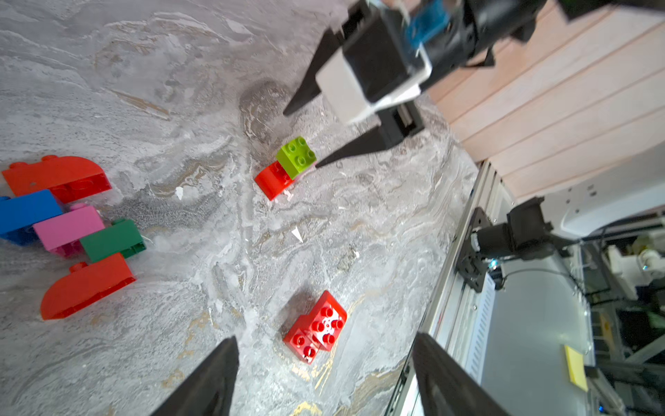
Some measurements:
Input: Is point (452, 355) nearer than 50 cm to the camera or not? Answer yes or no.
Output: Yes.
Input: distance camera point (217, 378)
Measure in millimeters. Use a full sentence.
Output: In this image, the depth of point (217, 378) is roughly 75 mm.
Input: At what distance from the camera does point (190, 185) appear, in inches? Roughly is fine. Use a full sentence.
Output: Point (190, 185) appears at a camera distance of 9 in.
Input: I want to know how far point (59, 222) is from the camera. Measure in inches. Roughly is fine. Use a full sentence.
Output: Point (59, 222) lies at roughly 6 in from the camera.
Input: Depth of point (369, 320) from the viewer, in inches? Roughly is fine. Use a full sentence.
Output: Point (369, 320) appears at a camera distance of 12 in.
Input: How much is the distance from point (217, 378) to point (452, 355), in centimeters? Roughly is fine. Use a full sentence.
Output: The vector from point (217, 378) to point (452, 355) has a length of 40 cm.
